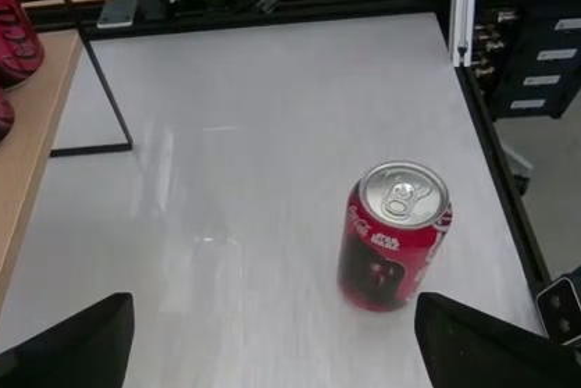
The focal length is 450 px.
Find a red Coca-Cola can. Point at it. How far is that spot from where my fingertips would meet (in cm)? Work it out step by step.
Where the fingertips would meet: pixel (270, 311), depth ≈ 11.0 cm
Red Coca-Cola can: pixel (399, 214), depth ≈ 27.3 cm
Ahead = object depth - fingertip depth = 27.3 - 11.0 = 16.3 cm
Right of the fingertips ≈ 9.3 cm
Down from the fingertips ≈ -3.0 cm
Total distance = √(ahead² + right² + down²) = √(16.3² + 9.3² + (-3.0)²) = 19.0 cm
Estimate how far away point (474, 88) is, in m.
0.483
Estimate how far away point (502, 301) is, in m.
0.358
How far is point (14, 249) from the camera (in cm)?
26.6
